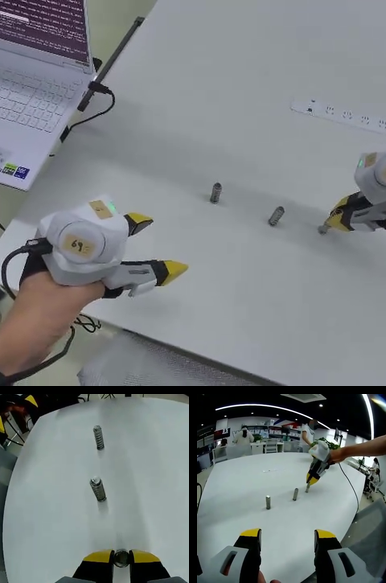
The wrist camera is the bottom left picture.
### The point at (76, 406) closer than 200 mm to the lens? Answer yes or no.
No.

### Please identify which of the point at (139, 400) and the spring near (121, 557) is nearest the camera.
Closer: the spring near (121, 557)

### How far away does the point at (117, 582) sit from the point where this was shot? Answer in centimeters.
The depth is 13.2 cm.

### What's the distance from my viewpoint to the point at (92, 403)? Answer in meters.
Maybe 0.399 m.

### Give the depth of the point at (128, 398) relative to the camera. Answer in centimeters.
The depth is 39.0 cm.

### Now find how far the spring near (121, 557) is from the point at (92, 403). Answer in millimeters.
Straight line: 515 mm.

